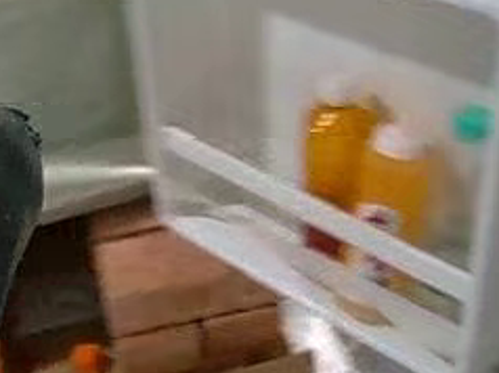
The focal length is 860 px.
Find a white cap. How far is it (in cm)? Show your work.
Position in the image: (395, 141)
Opposite edges: (374, 134), (424, 151)
Size in pixels = sqrt((424 - 374)**2 + (151 - 134)**2) = 53 px
Physical size ~ 4.0 cm
Depth = focal length * physical size / size in pixels = 860 * 4.0 / 53 = 64.9 cm
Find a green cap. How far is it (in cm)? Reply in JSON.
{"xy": [474, 120], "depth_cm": 61.4}
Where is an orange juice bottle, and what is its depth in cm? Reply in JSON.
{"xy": [342, 120], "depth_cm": 69.1}
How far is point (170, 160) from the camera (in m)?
0.821
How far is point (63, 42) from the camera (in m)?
0.965
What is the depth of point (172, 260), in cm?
96.2
